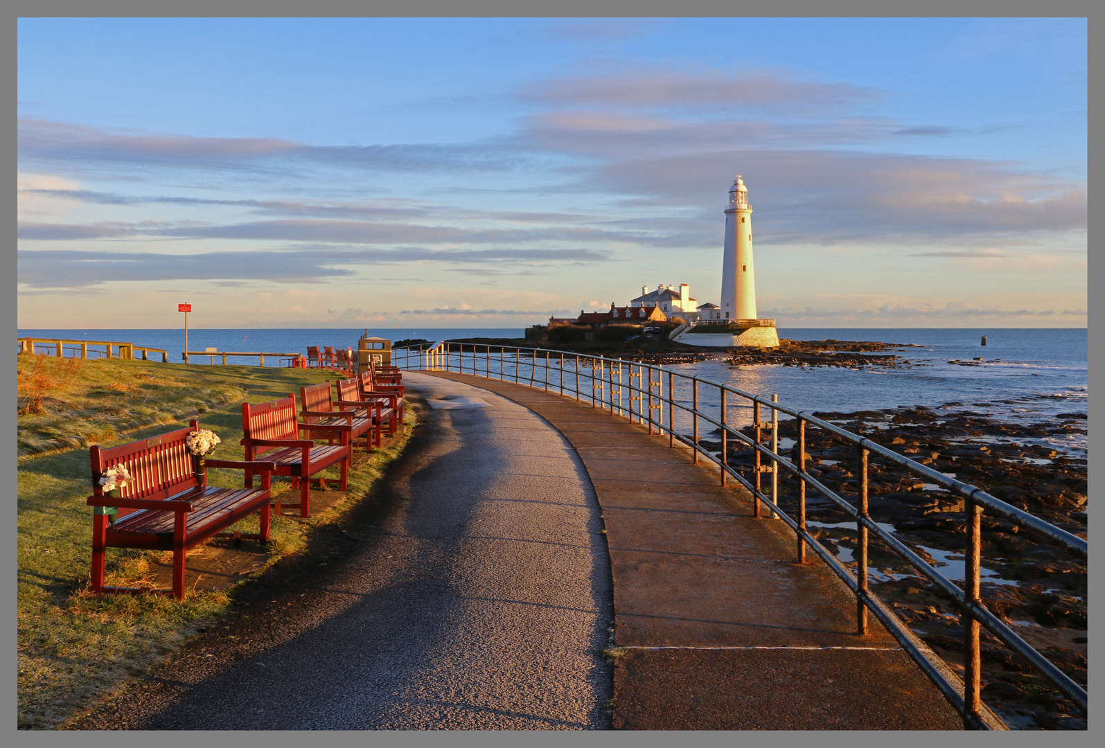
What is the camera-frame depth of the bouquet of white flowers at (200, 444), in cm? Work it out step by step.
Edge pixels: (184, 442), (220, 442)
Physical span across the line of sight ~ 27.0 cm
Apparent span = 220 - 184 = 36 px
Focal length ~ 800 px
Distance from the camera = focal length * physical span / apparent span = 800 * 27.0 / 36 = 600.0 cm
